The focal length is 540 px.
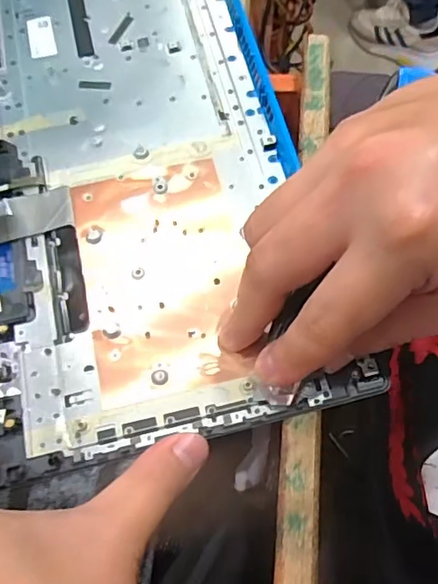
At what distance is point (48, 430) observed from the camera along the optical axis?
24.4 cm

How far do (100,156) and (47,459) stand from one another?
0.17m

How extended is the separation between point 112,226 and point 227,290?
0.07 meters

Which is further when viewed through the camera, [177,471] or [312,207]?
[177,471]

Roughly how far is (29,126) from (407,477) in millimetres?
311

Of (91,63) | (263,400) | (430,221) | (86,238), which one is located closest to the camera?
(430,221)

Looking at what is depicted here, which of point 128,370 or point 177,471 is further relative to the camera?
point 128,370

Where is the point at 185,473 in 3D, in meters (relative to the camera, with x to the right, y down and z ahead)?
(-0.014, 0.078, 0.223)

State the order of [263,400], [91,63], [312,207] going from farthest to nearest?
[91,63] > [263,400] > [312,207]

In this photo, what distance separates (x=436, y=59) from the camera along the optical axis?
57.33 inches

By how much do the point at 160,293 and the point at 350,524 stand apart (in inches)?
9.79

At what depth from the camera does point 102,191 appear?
30.4 cm

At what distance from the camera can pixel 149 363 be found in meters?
0.26

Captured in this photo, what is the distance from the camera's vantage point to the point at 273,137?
1.027 feet

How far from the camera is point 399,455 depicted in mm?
335

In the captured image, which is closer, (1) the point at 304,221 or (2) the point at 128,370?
(1) the point at 304,221

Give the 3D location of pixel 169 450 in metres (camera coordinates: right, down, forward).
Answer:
(-0.021, 0.069, 0.226)

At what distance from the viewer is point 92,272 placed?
0.923 feet

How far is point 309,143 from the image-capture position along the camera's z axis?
328 mm

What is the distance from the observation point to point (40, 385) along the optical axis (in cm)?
25.6

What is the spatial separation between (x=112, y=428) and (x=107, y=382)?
22mm

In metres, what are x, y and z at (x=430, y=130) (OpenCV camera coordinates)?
(0.073, -0.054, 0.185)

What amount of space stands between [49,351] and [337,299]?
0.14m
